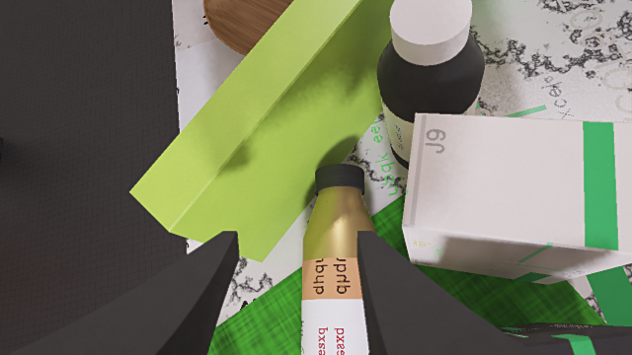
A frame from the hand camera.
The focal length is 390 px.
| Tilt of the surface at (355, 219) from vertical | 49° |
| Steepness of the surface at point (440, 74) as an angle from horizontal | 65° |
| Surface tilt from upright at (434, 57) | 0° |
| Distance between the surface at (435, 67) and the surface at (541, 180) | 6.0 cm |
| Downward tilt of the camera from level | 66° |
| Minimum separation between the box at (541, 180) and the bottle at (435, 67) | 1.2 cm |
